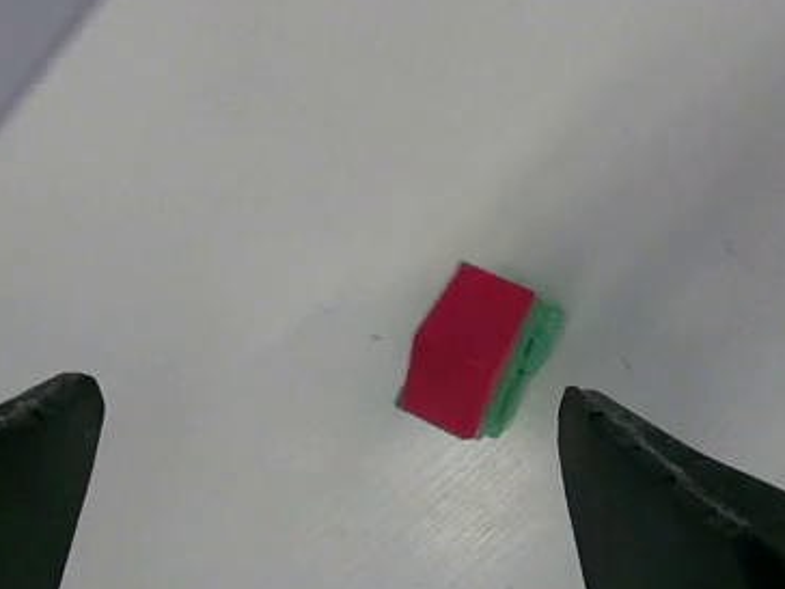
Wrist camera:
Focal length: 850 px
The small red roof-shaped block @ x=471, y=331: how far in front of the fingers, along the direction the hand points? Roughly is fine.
4 in

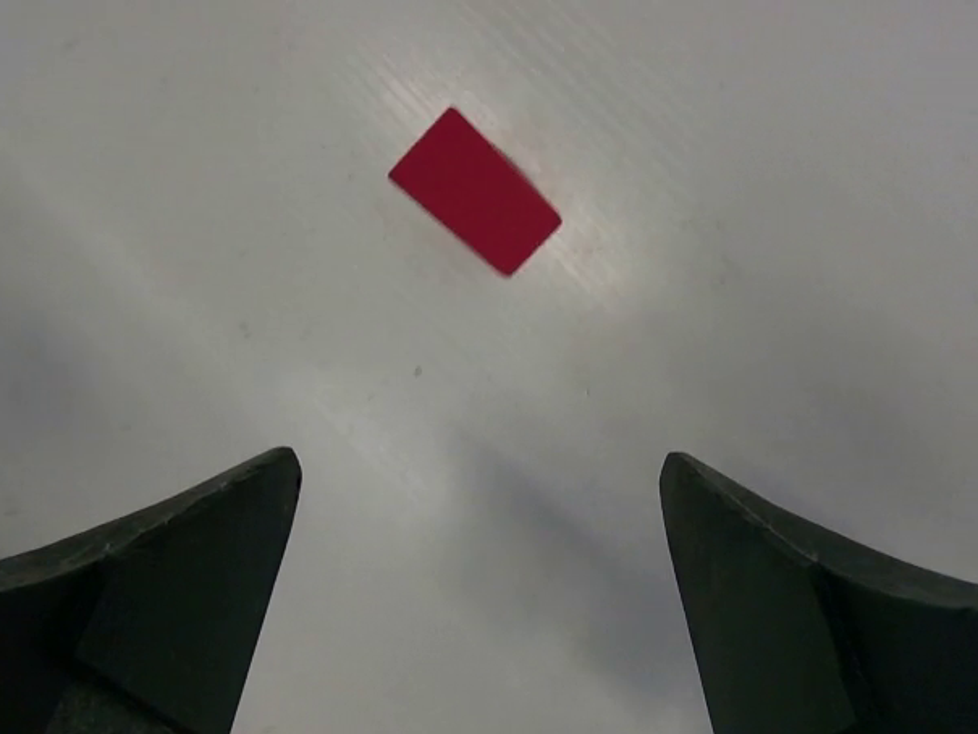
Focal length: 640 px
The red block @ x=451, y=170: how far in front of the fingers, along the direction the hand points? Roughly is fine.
4 in

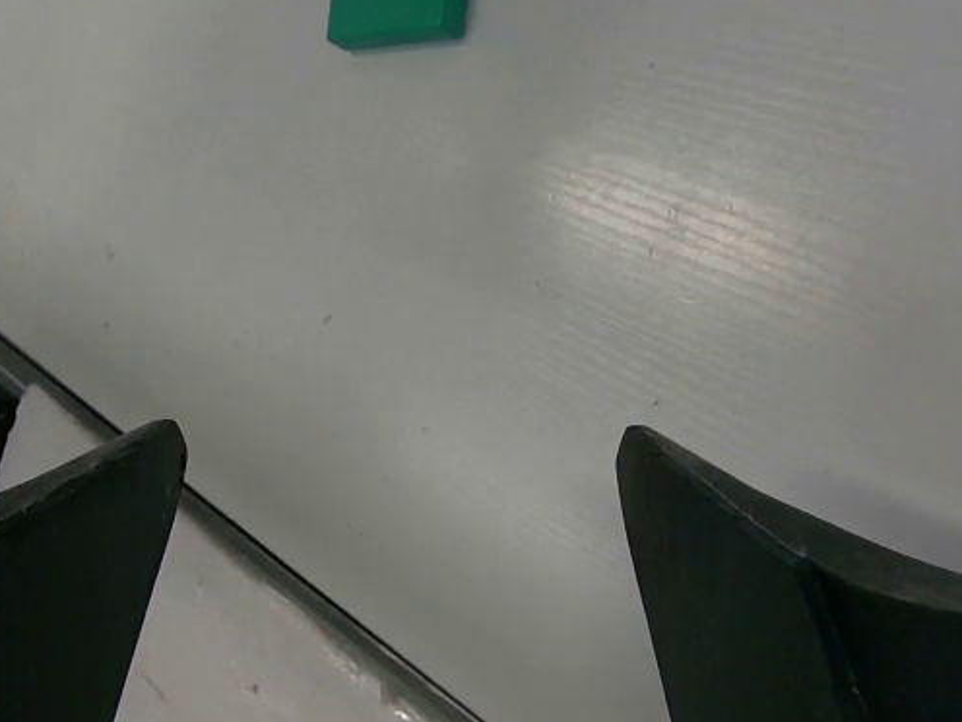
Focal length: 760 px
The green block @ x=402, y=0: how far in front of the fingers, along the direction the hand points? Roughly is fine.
8 in

